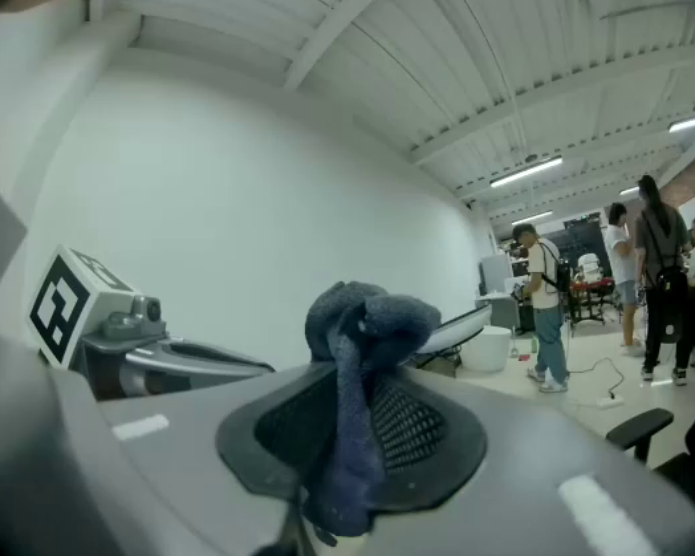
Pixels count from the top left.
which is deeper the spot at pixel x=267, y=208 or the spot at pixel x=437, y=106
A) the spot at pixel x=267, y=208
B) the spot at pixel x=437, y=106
B) the spot at pixel x=437, y=106
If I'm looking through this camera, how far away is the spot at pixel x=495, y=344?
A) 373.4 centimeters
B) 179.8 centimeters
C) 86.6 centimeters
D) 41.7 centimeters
B) 179.8 centimeters
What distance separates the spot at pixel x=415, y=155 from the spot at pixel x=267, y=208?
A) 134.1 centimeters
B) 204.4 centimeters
B) 204.4 centimeters
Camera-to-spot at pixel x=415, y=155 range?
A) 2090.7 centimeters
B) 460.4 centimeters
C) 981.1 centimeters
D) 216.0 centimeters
D) 216.0 centimeters
